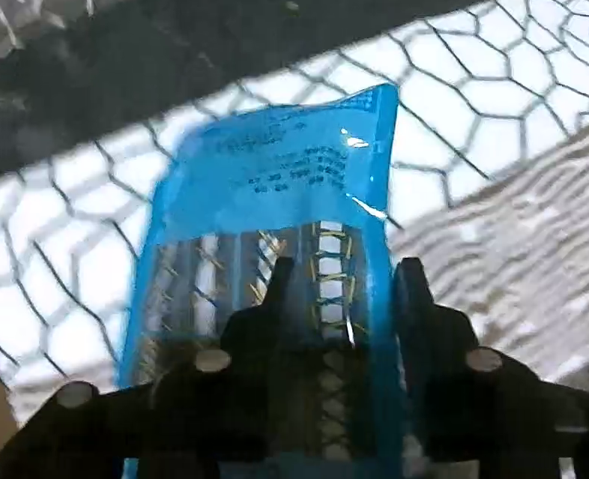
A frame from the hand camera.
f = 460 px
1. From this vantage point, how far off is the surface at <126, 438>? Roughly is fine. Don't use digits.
three inches
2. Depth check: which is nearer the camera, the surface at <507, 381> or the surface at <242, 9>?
the surface at <507, 381>
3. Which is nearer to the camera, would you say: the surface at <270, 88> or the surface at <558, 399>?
the surface at <558, 399>
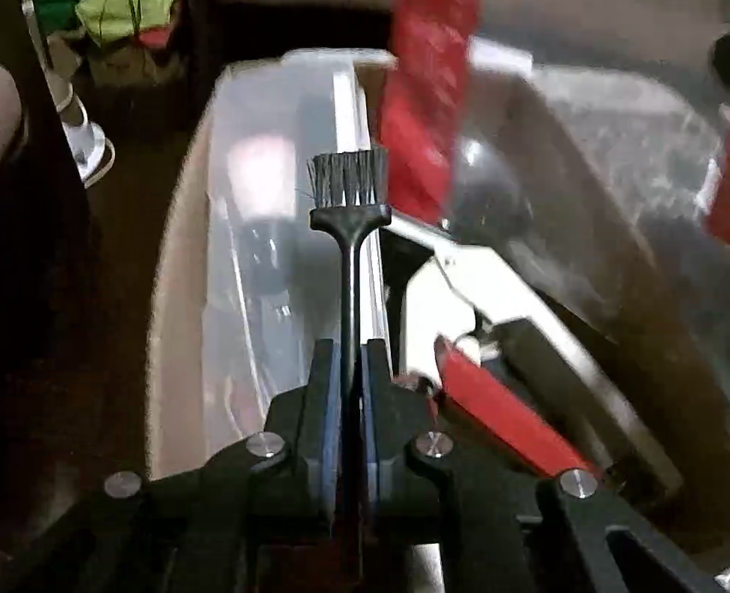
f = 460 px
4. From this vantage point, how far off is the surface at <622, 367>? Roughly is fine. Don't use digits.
seven inches
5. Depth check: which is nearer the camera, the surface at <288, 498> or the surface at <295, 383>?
the surface at <288, 498>
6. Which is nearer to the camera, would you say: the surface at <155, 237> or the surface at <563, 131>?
the surface at <563, 131>
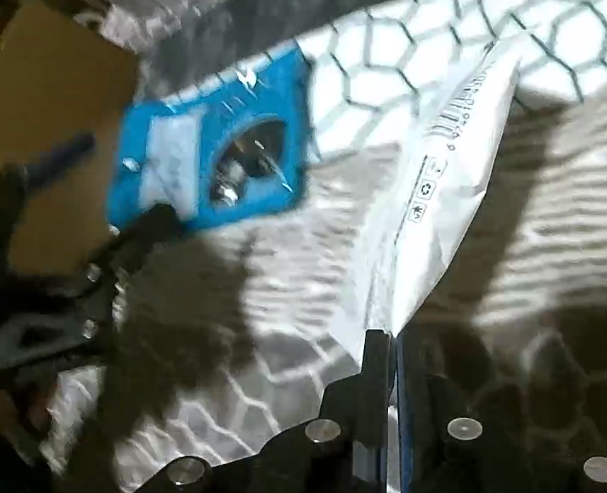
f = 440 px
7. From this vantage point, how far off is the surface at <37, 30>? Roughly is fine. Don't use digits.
twelve inches
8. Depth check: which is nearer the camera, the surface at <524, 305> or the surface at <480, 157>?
the surface at <480, 157>
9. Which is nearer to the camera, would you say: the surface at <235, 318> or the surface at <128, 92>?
the surface at <235, 318>
